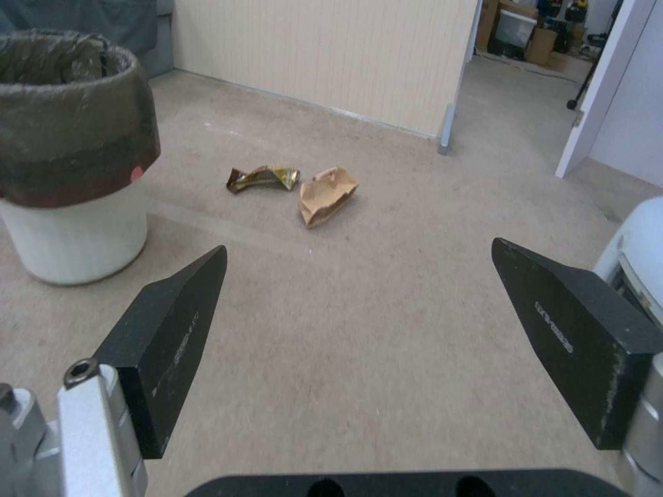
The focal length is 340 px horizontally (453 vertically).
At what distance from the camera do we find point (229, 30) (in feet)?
4.81

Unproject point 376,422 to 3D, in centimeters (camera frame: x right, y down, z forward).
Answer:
(6.6, 19.4, 49.9)

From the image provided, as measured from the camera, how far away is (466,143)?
1.45 metres

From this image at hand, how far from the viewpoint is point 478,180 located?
3.916ft

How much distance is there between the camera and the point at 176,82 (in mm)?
1463

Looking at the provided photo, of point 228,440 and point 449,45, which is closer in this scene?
point 228,440

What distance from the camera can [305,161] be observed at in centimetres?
109.7

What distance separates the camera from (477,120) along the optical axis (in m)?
1.74

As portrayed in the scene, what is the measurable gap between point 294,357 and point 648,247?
58.0 cm

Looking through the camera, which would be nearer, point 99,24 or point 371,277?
point 371,277

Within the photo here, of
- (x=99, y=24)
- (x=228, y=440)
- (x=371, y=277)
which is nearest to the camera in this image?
(x=228, y=440)

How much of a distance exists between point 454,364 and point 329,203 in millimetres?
422

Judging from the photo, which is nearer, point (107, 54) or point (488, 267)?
point (107, 54)

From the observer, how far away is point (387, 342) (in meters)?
0.61

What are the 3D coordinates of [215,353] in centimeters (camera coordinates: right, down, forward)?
(-18.8, 12.6, 54.0)

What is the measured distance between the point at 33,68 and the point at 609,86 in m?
1.75

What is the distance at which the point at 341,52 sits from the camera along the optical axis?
1397mm

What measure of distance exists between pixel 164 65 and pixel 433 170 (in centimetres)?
124.4

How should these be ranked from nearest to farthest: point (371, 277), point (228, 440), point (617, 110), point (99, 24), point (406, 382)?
point (228, 440) → point (406, 382) → point (371, 277) → point (99, 24) → point (617, 110)

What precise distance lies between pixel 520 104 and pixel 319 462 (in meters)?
2.30

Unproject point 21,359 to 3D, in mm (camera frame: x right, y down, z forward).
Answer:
(-450, 121, 481)

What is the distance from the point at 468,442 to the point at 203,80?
1.53 meters

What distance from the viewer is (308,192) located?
845 mm
